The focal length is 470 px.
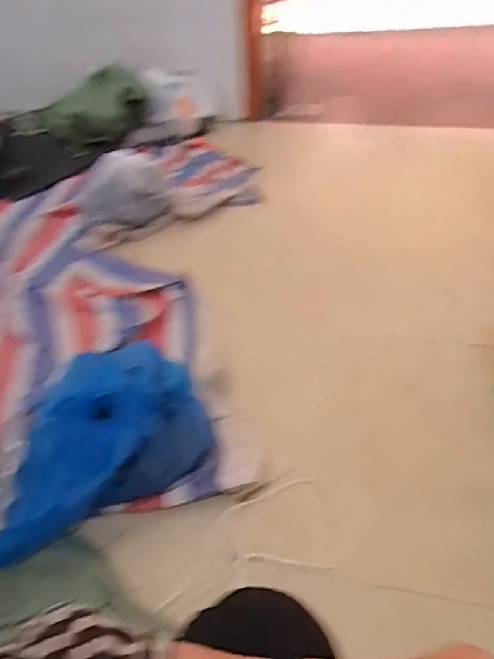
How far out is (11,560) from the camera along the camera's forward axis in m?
0.80

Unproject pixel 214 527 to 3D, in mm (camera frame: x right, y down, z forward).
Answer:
(-60, 369, 876)

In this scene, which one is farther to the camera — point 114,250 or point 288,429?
point 114,250

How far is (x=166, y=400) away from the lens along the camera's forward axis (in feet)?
3.04

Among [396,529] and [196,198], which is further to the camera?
[196,198]

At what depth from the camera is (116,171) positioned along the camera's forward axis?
1.56m

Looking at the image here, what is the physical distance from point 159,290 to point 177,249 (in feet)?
1.42

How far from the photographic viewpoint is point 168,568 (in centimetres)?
85.4

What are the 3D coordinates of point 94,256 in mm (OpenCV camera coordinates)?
(-464, -222, 1429)

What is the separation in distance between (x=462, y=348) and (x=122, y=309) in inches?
34.55

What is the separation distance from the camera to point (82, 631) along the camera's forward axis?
0.31 meters

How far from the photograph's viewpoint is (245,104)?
222.8 cm

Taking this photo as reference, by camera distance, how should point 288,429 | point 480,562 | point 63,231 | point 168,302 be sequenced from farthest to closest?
point 63,231
point 168,302
point 288,429
point 480,562

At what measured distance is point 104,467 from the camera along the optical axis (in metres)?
0.80

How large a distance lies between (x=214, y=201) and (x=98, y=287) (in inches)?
21.86

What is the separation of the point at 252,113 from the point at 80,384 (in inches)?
72.85

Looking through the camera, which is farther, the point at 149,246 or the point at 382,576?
the point at 149,246

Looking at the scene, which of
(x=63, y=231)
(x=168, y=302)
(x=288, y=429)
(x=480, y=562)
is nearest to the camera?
(x=480, y=562)

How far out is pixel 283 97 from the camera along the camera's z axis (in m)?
2.39

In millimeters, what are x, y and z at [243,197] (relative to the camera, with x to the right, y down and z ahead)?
(-14, -485, 1744)

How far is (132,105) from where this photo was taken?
6.471ft

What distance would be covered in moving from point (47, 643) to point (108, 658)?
4.5 cm

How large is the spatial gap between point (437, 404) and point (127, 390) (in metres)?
0.70
